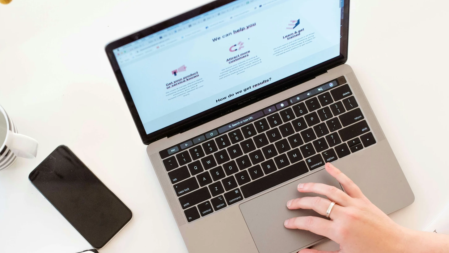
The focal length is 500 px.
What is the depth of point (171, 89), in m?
0.603
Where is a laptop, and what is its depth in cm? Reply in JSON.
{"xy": [254, 115], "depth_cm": 66.0}
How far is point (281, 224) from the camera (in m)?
0.641
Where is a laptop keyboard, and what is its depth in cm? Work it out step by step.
Location: (265, 149)
Opposite edges: (174, 186), (360, 109)
Size in pixels = √((360 - 174)² + (186 - 109)²) = 201 px
Actual size ≈ 26.4 cm
Distance = focal length × actual size / size in pixels = 500 × 26.4 / 201 = 65.7 cm
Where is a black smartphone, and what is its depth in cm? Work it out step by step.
Location: (80, 197)
Opposite edges: (43, 159), (116, 233)
Size in pixels = √((116 - 43)² + (233 - 159)²) = 104 px
Actual size ≈ 13.7 cm
Distance = focal length × actual size / size in pixels = 500 × 13.7 / 104 = 65.9 cm
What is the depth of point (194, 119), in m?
0.642
